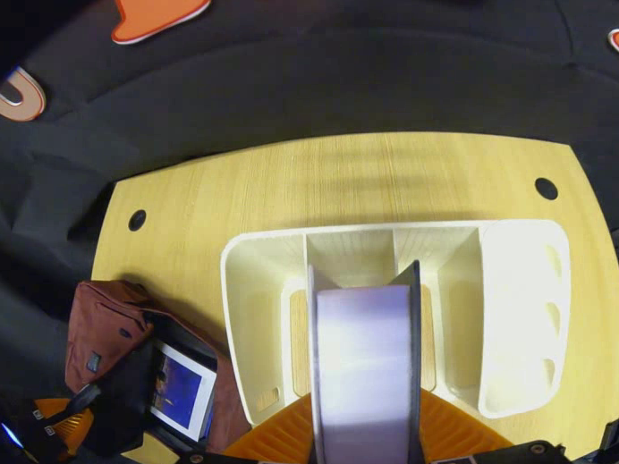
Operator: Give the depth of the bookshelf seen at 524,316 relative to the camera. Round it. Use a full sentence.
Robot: In camera coordinates, the bookshelf seen at 524,316 has a depth of 0.20 metres.
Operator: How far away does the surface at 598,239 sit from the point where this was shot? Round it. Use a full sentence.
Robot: The estimated depth of the surface at 598,239 from the camera is 0.35 metres.
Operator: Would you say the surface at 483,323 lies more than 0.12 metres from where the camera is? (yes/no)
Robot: yes
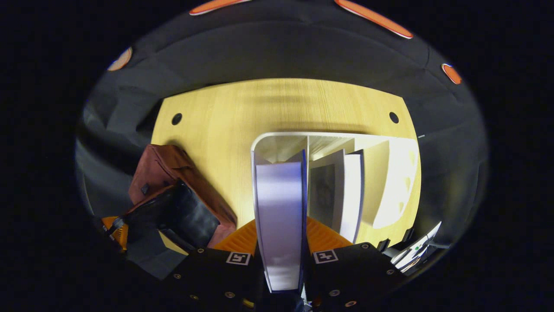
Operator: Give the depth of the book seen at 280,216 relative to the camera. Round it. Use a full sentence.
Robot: In camera coordinates, the book seen at 280,216 has a depth of 0.09 metres.
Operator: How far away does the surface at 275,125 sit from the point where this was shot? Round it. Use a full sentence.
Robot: The estimated depth of the surface at 275,125 from the camera is 0.40 metres.
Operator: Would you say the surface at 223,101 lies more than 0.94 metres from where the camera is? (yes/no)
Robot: no
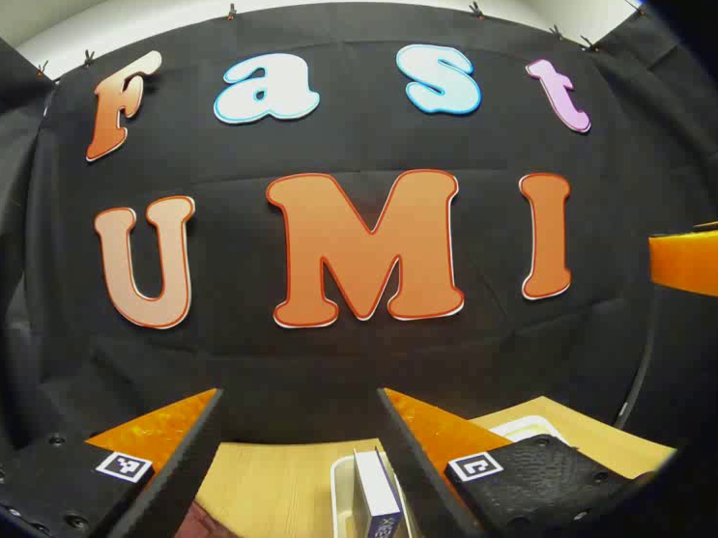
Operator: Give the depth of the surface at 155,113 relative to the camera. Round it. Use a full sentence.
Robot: In camera coordinates, the surface at 155,113 has a depth of 0.51 metres.
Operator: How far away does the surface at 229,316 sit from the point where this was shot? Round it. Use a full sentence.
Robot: The estimated depth of the surface at 229,316 from the camera is 0.56 metres.
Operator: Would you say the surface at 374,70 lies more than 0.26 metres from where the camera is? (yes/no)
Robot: yes
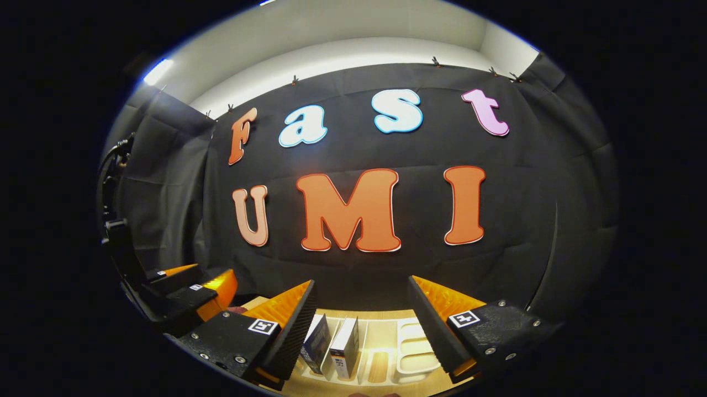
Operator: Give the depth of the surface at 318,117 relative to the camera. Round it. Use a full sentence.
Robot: In camera coordinates, the surface at 318,117 has a depth of 0.66 metres.
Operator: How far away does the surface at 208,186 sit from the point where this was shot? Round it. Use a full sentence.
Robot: The estimated depth of the surface at 208,186 from the camera is 0.77 metres.
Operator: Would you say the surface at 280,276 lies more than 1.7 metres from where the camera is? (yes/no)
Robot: no
